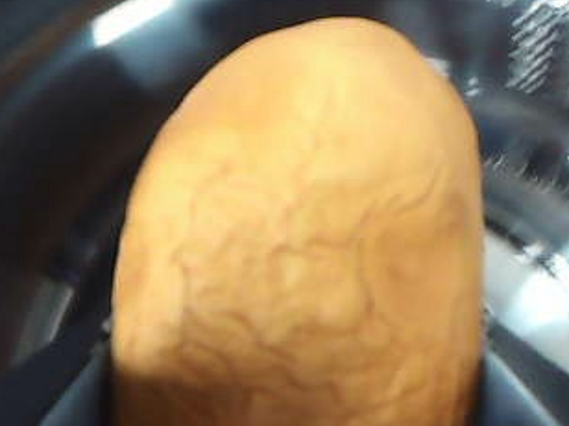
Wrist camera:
The nearer to the camera, of the potato near (296,312) and the point at (466,93), is the potato near (296,312).
Measured in 3D, the distance from the point at (477,408) to the potato near (296,312) is 1.5 inches.
The camera depth at the point at (527,375) is 4.2 inches.
The camera is separated from the point at (32,213) by 8.0 inches.
